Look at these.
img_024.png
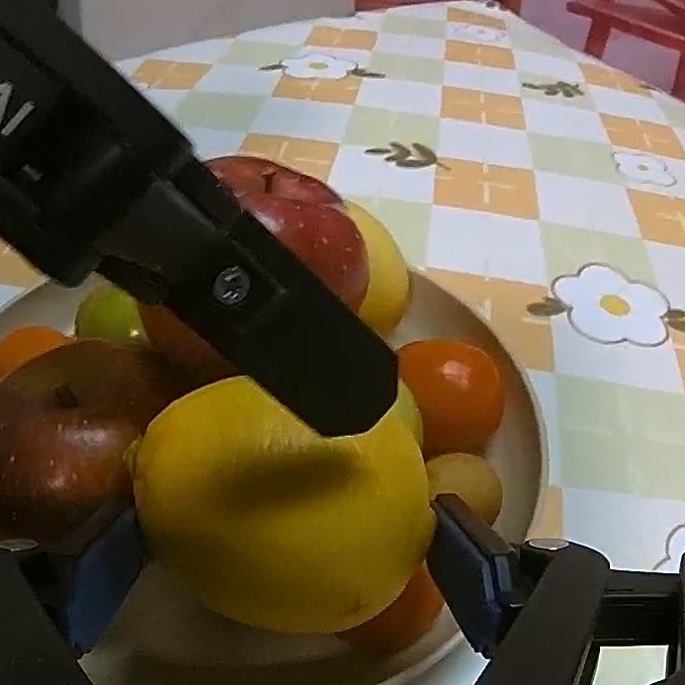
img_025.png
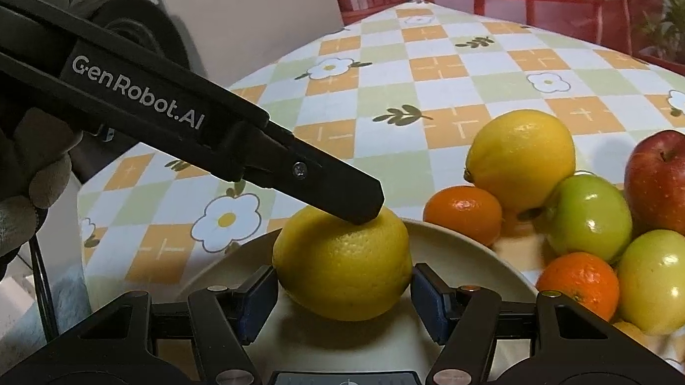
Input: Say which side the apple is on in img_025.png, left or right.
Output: right
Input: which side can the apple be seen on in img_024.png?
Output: left
